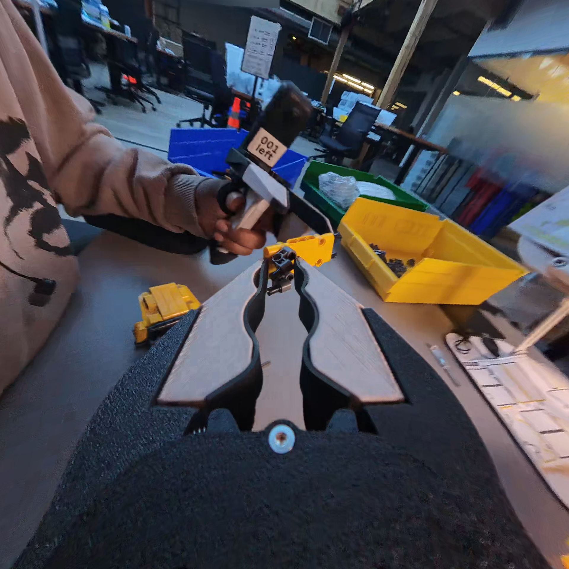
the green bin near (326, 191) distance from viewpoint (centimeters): 60.0
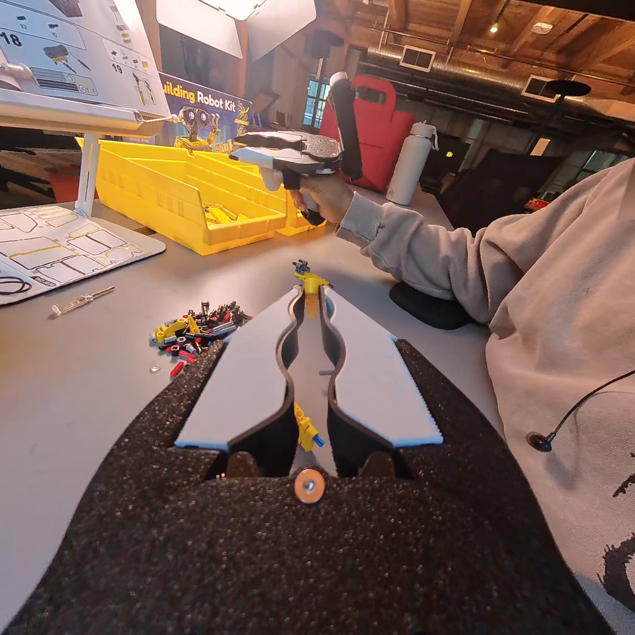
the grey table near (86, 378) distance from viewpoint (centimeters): 21.3
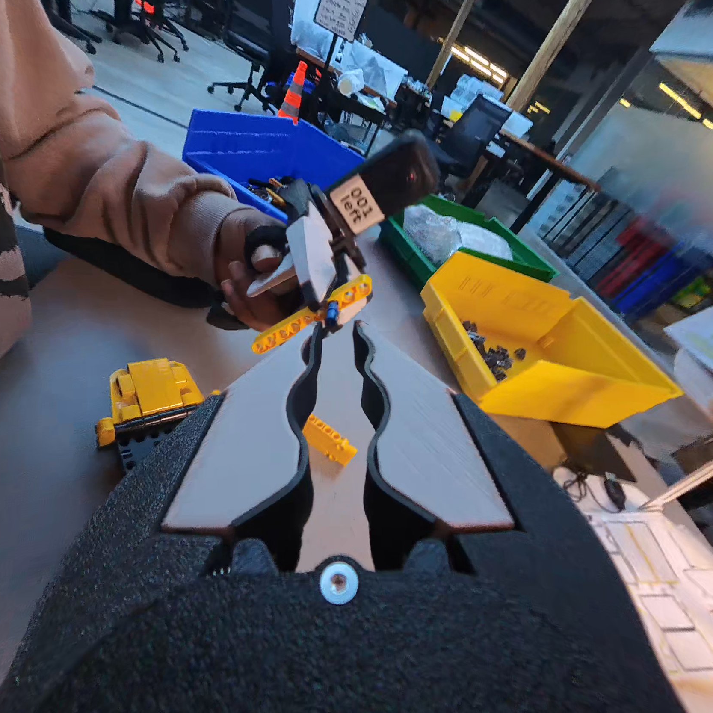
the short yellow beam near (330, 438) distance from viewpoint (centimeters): 27.0
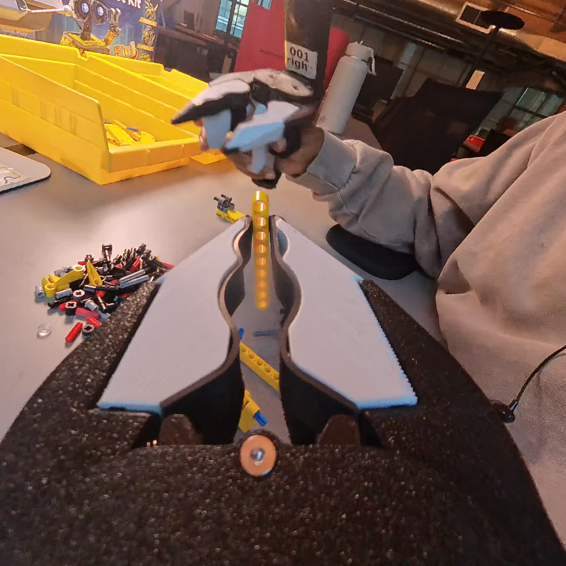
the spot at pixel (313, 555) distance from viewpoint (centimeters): 4.6
